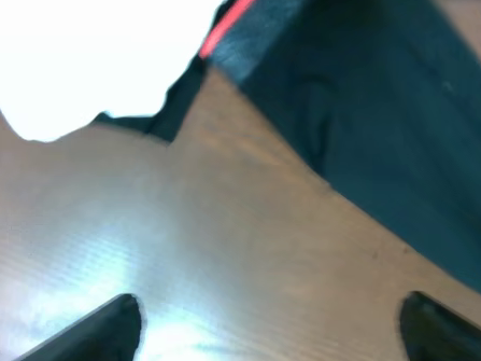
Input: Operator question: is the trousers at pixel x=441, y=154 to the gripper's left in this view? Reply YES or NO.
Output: NO
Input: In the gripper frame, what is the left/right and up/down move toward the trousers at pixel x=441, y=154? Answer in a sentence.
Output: Go 7.4 inches right and 2.6 inches down.
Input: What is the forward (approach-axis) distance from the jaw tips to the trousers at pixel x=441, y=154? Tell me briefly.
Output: Estimated 11.6 inches.
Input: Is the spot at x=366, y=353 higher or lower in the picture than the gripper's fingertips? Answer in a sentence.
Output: The spot at x=366, y=353 is lower in the picture.
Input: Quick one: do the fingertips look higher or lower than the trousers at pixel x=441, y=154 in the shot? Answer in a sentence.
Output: In the shot, the fingertips appear lower than the trousers at pixel x=441, y=154.
